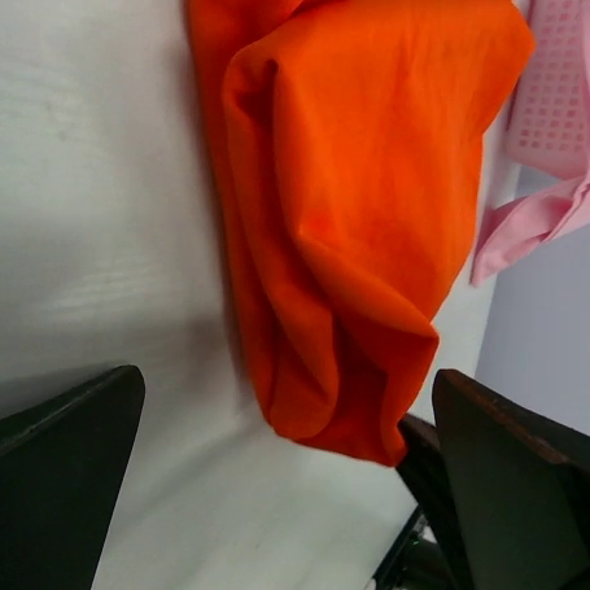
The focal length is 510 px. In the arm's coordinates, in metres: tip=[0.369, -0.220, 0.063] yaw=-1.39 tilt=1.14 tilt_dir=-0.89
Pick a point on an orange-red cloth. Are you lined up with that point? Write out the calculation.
Orange-red cloth: at (349, 109)
Spot straight below the gripper: (179, 346)
Offset right in the picture ≈ 0.045 m
Offset up in the picture ≈ 0.072 m
Picture right, in the arm's axes = (cos(yaw), sin(yaw)) = (cos(-1.39), sin(-1.39)) = (0.180, -0.984)
Picture up, in the arm's axes = (-sin(yaw), cos(yaw)) = (0.984, 0.180)
Move = offset right × picture right + offset up × picture up = 0.045 × (0.180, -0.984) + 0.072 × (0.984, 0.180) = (0.079, -0.031) m
New position = tip + move = (0.369, -0.220) + (0.079, -0.031) = (0.448, -0.251) m
Length of the move = √(0.079² + (-0.031)²) = 0.085 m
Lined up (within 0.02 m)? 0.085 ≥ 0.02, so no
